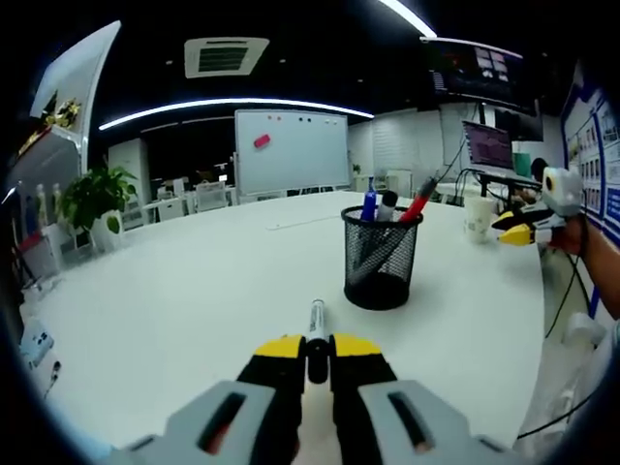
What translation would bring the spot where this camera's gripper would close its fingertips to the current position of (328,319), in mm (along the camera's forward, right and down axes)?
(73, 14, 35)

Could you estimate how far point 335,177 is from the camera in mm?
1576

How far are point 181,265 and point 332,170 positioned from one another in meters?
1.395

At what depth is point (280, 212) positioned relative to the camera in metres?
0.752

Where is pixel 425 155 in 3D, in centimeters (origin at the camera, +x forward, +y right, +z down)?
(437.7, 273.9, -204.0)

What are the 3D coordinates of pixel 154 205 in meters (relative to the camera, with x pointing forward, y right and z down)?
(2.400, -2.548, -0.466)

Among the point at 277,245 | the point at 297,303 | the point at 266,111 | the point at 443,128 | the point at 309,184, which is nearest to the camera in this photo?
the point at 297,303

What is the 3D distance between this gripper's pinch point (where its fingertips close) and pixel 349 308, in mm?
100

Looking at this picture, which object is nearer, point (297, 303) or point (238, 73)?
point (297, 303)

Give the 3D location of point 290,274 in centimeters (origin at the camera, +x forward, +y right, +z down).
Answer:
(29.5, -4.1, 5.7)

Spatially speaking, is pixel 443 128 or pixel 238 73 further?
pixel 443 128

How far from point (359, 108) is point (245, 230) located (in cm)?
579.8

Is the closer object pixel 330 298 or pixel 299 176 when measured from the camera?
pixel 330 298

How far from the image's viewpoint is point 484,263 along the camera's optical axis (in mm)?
265

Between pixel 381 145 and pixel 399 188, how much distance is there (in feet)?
5.007

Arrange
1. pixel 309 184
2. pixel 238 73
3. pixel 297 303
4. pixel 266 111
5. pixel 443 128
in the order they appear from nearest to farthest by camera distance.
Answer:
pixel 297 303, pixel 266 111, pixel 309 184, pixel 238 73, pixel 443 128

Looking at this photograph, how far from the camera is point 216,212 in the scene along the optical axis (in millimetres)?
882

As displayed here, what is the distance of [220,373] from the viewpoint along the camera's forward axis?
0.127 meters

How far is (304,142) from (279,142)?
193 millimetres

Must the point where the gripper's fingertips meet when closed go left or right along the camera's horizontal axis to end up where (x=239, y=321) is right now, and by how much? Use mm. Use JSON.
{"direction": "left", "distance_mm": 82}

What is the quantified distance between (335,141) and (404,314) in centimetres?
154.7

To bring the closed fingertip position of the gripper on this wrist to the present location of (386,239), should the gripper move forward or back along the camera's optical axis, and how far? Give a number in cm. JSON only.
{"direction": "forward", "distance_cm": 5.4}

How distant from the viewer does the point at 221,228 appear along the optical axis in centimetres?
58.5

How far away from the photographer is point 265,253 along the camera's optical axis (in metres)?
0.378

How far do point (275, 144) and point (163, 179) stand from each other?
199.03 inches

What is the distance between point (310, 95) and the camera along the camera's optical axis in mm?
3870

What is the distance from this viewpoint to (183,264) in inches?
13.09
